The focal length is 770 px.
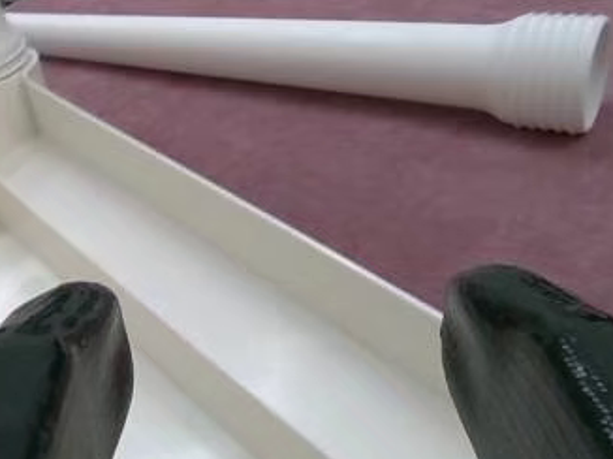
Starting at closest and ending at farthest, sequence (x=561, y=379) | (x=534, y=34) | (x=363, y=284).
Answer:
(x=561, y=379)
(x=363, y=284)
(x=534, y=34)

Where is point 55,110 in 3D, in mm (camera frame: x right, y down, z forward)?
(-124, -59, 369)

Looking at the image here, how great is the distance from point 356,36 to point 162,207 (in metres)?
0.124

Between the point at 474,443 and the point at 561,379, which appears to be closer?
the point at 561,379

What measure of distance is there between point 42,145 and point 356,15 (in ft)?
0.697

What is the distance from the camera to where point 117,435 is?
0.099 metres

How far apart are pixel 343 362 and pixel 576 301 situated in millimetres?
166

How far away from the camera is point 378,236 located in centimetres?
30.5

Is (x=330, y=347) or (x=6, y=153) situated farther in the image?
(x=6, y=153)

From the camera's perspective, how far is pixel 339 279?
0.788 ft

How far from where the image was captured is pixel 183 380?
0.246m

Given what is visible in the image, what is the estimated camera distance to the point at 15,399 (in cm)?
6.6

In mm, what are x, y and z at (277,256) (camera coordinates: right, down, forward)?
(-10, 9, 264)

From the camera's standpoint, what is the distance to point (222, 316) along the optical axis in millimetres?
275

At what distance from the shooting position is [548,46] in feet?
1.043

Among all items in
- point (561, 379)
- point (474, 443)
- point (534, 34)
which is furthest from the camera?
point (534, 34)

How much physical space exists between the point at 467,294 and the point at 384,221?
21.7cm

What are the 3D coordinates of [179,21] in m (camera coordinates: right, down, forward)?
(-0.071, -0.116, 0.424)

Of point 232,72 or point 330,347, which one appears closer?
point 330,347

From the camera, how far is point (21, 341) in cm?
7.6

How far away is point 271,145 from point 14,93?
0.140 metres

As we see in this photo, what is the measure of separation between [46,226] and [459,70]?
0.610 feet

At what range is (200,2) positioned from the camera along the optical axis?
1.798ft
